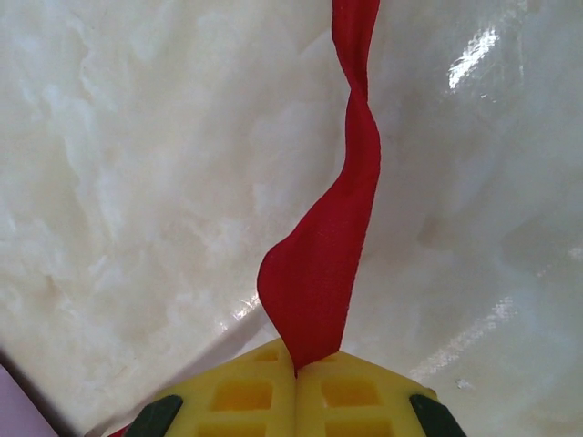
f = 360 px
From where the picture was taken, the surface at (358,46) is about 10.5 cm away.
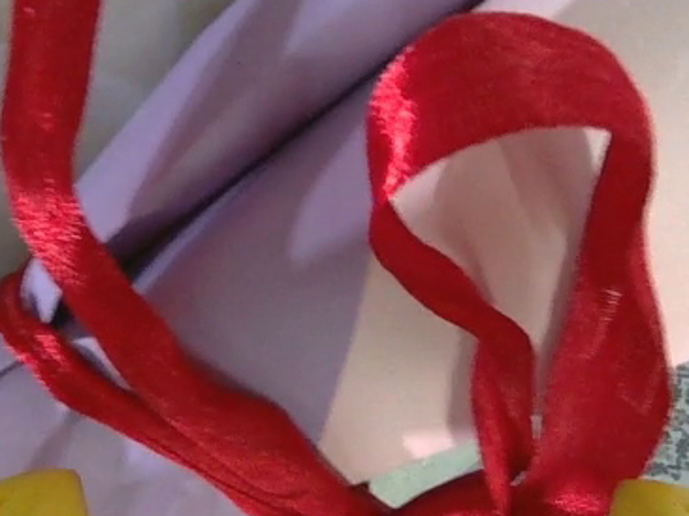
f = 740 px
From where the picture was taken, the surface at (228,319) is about 10.6 cm away.
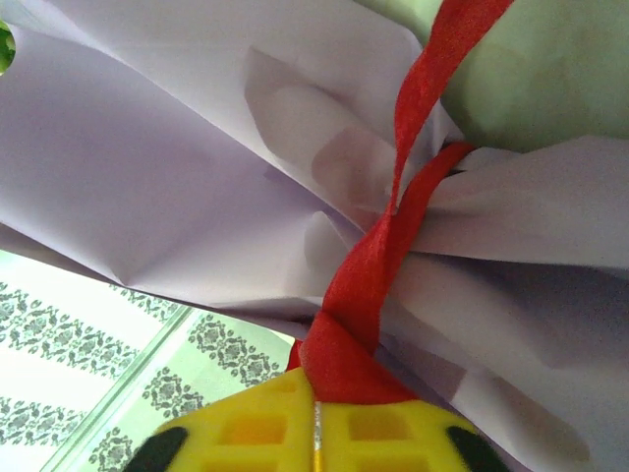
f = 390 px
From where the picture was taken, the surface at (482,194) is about 8.0 cm away.
